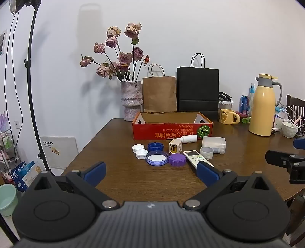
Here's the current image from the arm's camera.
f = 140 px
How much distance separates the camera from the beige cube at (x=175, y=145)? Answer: 44.7 cm
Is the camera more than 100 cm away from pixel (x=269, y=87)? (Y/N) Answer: N
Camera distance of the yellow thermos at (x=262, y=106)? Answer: 54.1 cm
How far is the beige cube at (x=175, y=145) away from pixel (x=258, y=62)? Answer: 105.3 cm
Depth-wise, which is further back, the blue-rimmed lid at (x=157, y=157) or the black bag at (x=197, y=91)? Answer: the black bag
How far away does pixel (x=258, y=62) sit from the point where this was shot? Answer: 82.0 cm
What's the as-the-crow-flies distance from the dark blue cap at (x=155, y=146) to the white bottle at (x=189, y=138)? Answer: 14.3 cm
